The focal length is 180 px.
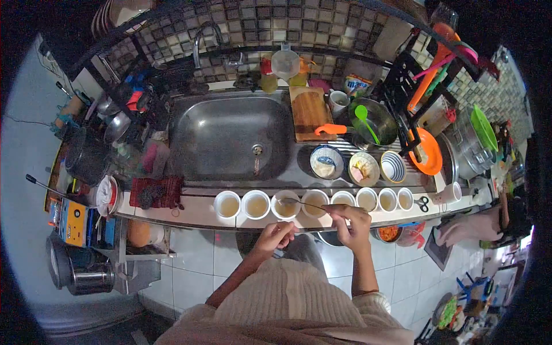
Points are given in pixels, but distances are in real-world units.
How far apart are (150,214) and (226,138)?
44.3 cm

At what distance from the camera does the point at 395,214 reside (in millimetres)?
405

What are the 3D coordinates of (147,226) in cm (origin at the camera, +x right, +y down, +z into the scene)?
(-85.6, 34.0, 99.4)

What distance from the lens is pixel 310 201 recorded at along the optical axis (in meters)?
0.428

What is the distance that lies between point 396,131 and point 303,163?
1.288ft

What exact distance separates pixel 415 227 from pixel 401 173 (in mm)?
1090

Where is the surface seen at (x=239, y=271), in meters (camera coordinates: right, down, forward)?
(-0.065, 0.206, 0.347)

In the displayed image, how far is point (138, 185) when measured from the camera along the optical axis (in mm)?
503

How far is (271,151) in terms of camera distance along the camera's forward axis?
0.722 metres

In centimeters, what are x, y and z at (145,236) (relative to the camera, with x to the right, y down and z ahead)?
(-86.0, 40.6, 95.9)

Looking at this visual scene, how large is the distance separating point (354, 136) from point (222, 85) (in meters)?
0.575

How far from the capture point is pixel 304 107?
562 millimetres

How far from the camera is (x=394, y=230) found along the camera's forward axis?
45.31 inches

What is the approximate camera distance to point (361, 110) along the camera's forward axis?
1.846 feet

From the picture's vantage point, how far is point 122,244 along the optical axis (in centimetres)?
67.2

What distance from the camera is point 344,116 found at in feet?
1.910
